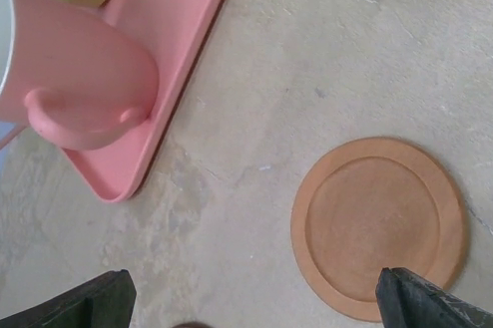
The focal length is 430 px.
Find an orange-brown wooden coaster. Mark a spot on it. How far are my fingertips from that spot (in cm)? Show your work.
Where the fingertips would meet: pixel (257, 279), depth ≈ 14.8 cm
Orange-brown wooden coaster: pixel (377, 212), depth ≈ 20.8 cm
Forward = object depth - fingertip depth = 20.8 - 14.8 = 6.0 cm
Right of the fingertips ≈ 5.5 cm
Down from the fingertips ≈ -2.2 cm
Total distance = √(forward² + right² + down²) = √(6.0² + 5.5² + (-2.2)²) = 8.4 cm
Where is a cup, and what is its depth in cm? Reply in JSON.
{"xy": [54, 73], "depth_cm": 24.1}
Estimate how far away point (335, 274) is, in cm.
22.1
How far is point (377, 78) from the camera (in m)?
0.213
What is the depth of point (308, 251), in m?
0.230
